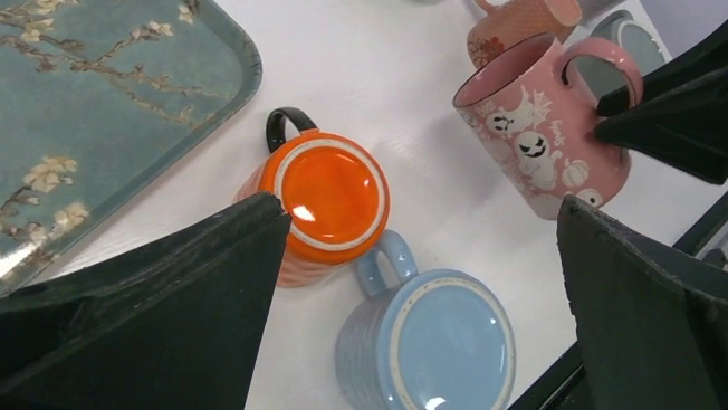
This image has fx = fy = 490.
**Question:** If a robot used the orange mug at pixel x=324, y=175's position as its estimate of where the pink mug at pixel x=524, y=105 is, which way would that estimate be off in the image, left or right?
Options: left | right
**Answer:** left

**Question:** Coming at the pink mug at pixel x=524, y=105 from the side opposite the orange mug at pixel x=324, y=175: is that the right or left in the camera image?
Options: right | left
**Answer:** right

